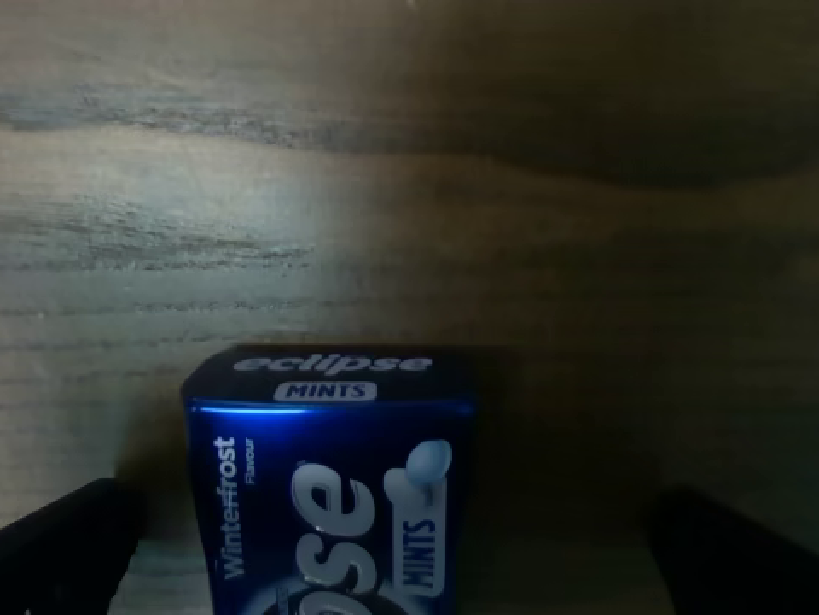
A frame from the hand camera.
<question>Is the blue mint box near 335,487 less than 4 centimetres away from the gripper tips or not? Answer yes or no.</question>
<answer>Yes.</answer>
